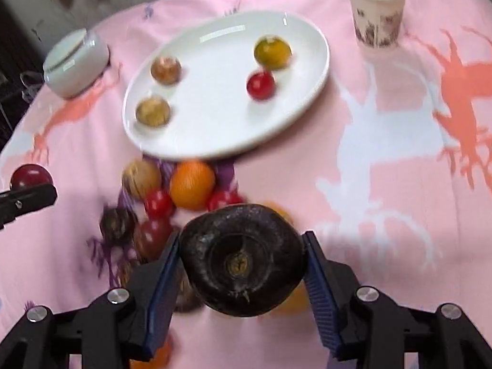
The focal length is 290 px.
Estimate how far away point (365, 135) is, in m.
0.255
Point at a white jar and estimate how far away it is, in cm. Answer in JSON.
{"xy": [77, 59], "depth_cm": 42.7}
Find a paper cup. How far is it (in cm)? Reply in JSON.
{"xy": [379, 24], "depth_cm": 26.8}
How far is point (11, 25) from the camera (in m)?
1.015
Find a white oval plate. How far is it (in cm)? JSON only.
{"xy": [215, 117], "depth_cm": 31.9}
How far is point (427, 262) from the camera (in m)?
0.180
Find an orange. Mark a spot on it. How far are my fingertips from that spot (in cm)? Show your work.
Where the fingertips would meet: pixel (247, 246), depth: about 12.9 cm
Orange: pixel (194, 179), depth: about 24.4 cm
Ahead = object depth - fingertip depth = 24.4 - 12.9 = 11.5 cm
Right of the fingertips: about -4.4 cm
Down from the fingertips: about -2.5 cm
Straight-line distance = sqrt(ahead^2 + right^2 + down^2) = sqrt(11.5^2 + (-4.4)^2 + (-2.5)^2) = 12.6 cm
